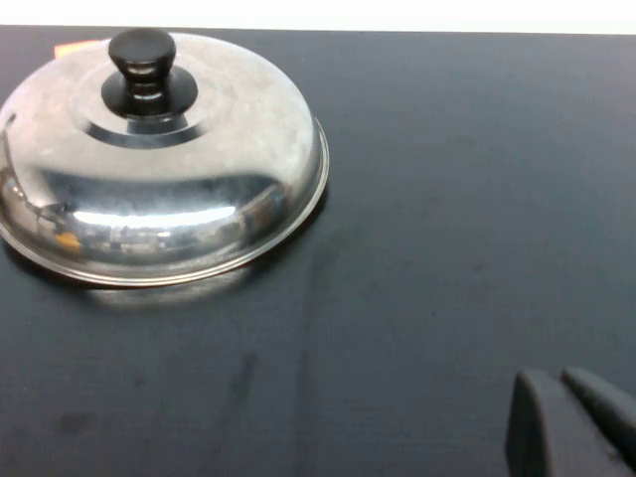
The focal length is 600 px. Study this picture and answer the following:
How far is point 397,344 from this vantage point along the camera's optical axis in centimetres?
25.9

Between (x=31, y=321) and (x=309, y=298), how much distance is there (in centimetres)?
11.7

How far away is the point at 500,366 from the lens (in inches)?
10.01

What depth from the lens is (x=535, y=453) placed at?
0.312ft

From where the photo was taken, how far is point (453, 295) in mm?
282

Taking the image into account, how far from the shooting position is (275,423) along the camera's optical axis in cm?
22.6

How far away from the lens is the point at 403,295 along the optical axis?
279mm

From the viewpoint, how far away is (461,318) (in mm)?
272

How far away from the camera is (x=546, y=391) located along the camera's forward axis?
0.102 metres

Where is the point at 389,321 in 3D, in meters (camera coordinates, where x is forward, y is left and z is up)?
(0.267, -0.036, -0.034)

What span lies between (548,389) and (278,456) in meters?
0.136

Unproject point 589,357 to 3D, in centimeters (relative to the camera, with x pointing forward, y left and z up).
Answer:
(26.0, -12.1, -4.8)

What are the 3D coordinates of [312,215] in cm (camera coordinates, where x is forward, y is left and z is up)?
(30.9, -0.2, 1.6)

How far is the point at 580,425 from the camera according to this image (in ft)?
0.294
